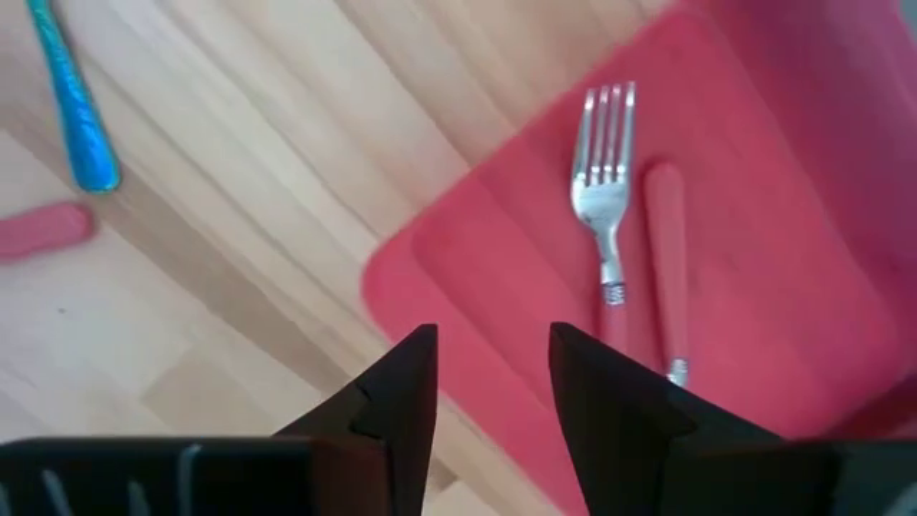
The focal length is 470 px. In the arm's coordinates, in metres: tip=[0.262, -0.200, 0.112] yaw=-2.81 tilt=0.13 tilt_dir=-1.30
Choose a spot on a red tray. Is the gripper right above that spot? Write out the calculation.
Red tray: pixel (473, 288)
Going straight down, the gripper lands at: (477, 244)
Gap right in the picture ≈ -0.002 m
Gap up in the picture ≈ -0.022 m
Picture right, in the arm's axes = (cos(yaw), sin(yaw)) = (cos(-2.81), sin(-2.81)) = (-0.946, -0.326)
Picture up, in the arm's axes = (-sin(yaw), cos(yaw)) = (0.326, -0.946)
Move = gap right · picture right + gap up · picture up = -0.002 · (-0.946, -0.326) + (-0.022) · (0.326, -0.946) = (-0.005, 0.021) m
New position = tip + move = (0.262, -0.200) + (-0.005, 0.021) = (0.257, -0.179) m
Distance to move = √((-0.005)² + 0.021²) = 0.022 m
Lined up (within 0.02 m)? 0.022 ≥ 0.02, so no
